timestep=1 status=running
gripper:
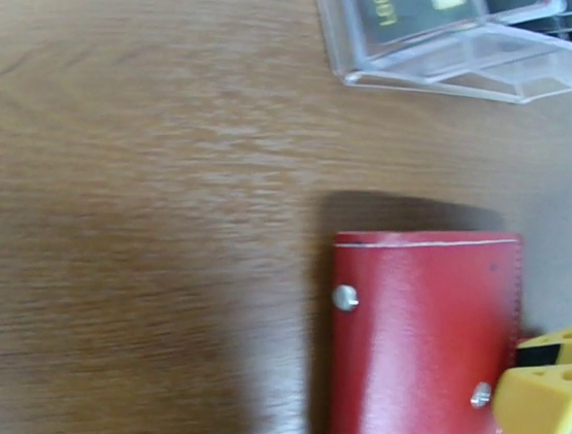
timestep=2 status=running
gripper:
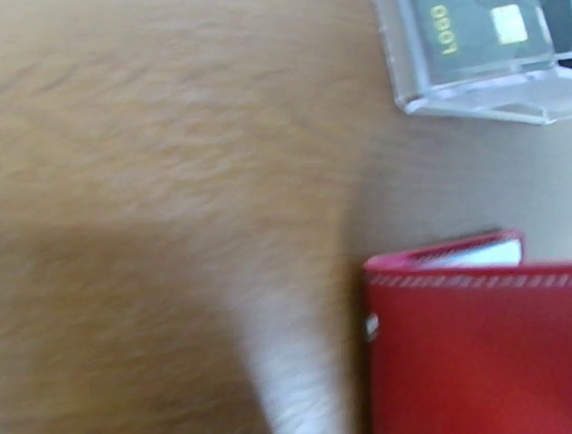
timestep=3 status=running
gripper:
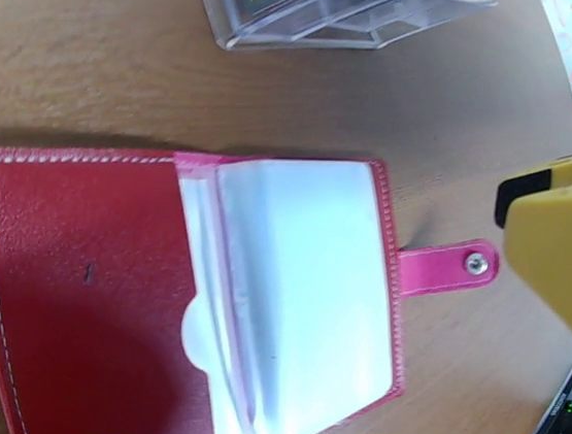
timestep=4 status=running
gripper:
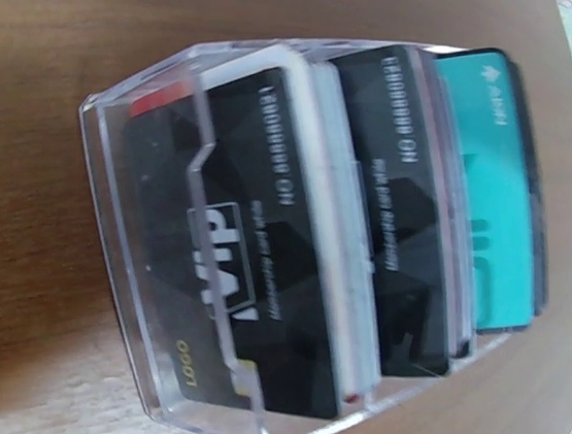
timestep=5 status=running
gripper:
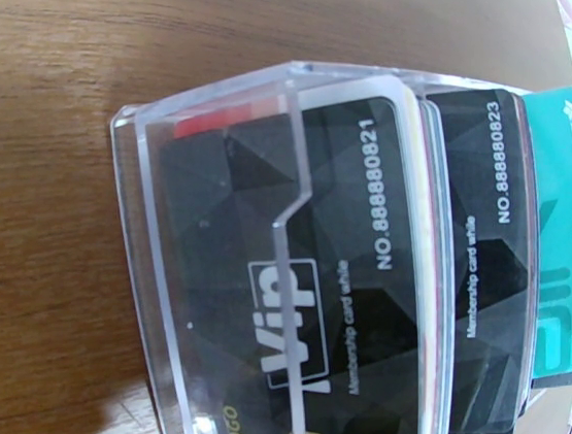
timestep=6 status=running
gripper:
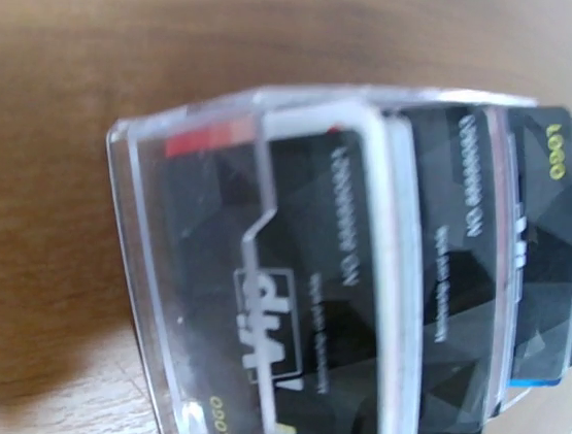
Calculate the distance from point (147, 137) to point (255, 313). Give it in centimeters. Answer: 5.1 cm
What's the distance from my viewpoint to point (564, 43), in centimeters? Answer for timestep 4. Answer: 38.6 cm
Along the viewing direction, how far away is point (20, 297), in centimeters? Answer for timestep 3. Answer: 8.8 cm
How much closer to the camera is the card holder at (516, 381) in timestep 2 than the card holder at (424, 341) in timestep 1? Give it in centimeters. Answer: 3.8 cm
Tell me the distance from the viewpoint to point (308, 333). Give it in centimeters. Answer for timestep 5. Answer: 7.9 cm
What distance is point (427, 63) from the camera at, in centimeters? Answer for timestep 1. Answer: 11.4 cm
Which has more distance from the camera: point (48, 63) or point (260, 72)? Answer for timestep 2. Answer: point (260, 72)
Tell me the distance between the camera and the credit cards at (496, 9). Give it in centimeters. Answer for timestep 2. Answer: 9.7 cm
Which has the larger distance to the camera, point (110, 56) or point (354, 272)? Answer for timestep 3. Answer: point (354, 272)
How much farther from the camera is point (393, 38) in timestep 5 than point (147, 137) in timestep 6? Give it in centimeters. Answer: 5.5 cm
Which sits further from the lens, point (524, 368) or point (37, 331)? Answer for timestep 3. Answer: point (524, 368)
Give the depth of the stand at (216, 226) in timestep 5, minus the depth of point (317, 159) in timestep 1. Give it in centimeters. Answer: -3.0 cm
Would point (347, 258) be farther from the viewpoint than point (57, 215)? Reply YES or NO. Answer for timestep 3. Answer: YES
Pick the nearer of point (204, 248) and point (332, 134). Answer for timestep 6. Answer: point (332, 134)
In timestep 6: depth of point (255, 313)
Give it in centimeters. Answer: 9.0 cm
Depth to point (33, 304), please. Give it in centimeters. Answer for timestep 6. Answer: 9.3 cm
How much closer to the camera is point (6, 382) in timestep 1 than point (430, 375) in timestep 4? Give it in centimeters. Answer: 2.6 cm
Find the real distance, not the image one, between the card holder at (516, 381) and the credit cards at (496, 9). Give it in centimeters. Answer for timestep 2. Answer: 9.3 cm
